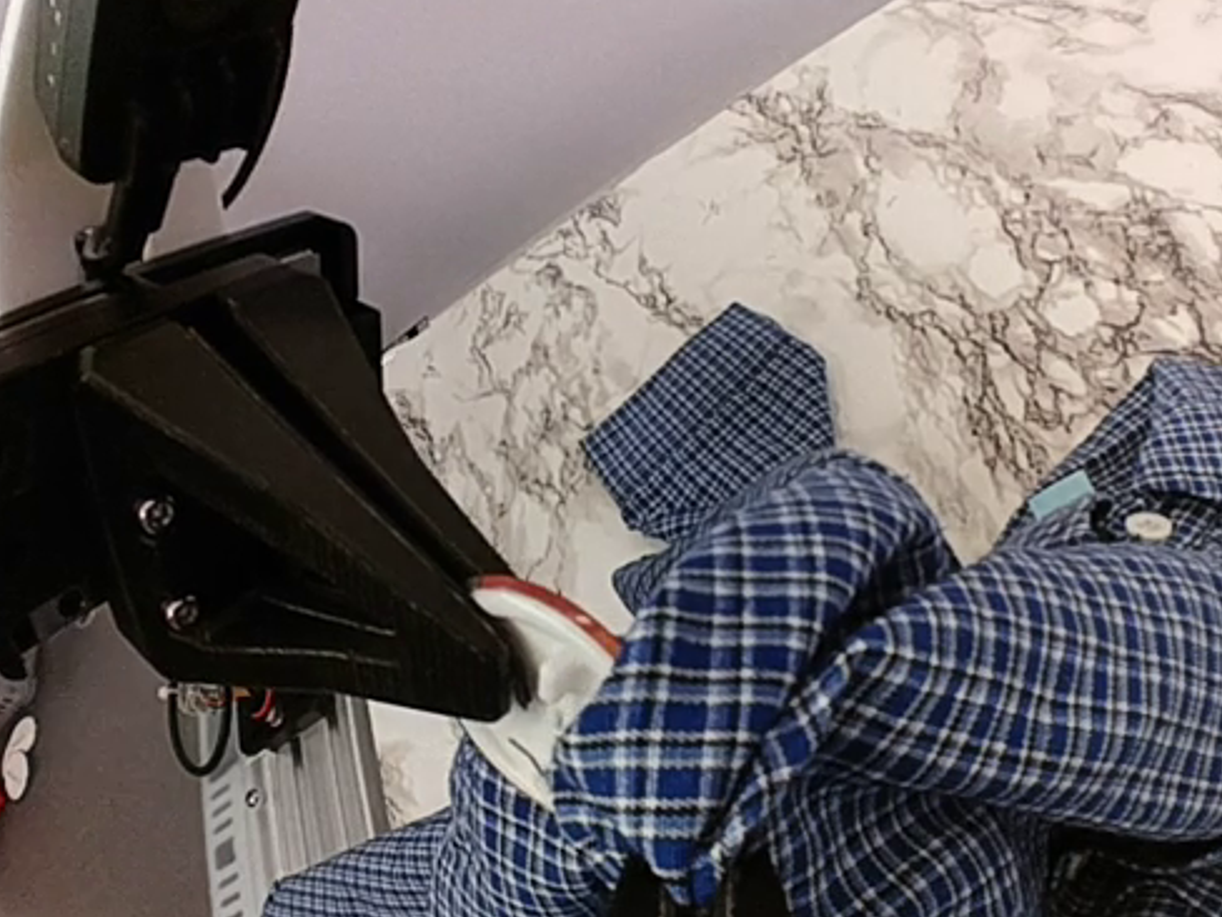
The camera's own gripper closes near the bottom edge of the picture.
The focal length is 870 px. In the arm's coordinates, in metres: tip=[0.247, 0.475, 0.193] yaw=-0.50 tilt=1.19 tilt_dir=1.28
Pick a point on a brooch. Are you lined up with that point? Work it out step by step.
Brooch: at (552, 627)
Going straight down, the gripper lands at: (675, 877)
Error right in the image ≈ -0.010 m
Error up in the image ≈ 0.030 m
Image right, in the arm's axes = (cos(yaw), sin(yaw)) = (cos(-0.50), sin(-0.50)) = (0.878, -0.479)
Image up, in the arm's axes = (-sin(yaw), cos(yaw)) = (0.479, 0.878)
Move = error right · image right + error up · image up = -0.010 · (0.878, -0.479) + 0.030 · (0.479, 0.878) = (0.006, 0.031) m
Target = tip + move = (0.247, 0.475) + (0.006, 0.031) = (0.253, 0.506) m
Length of the move = √(0.006² + 0.031²) = 0.032 m
Lined up (within 0.02 m)? 0.032 ≥ 0.02, so no
